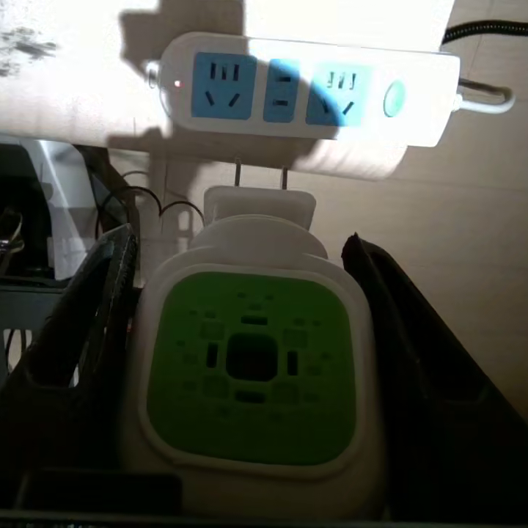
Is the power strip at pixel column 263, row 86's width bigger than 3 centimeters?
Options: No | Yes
Yes
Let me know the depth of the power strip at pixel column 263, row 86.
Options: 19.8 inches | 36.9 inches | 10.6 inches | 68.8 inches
10.6 inches
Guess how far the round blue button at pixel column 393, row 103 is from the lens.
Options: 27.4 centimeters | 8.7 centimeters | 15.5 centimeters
27.4 centimeters
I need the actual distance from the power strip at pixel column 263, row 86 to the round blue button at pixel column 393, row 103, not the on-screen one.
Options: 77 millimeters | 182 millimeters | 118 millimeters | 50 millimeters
77 millimeters
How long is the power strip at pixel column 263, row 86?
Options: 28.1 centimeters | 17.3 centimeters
17.3 centimeters
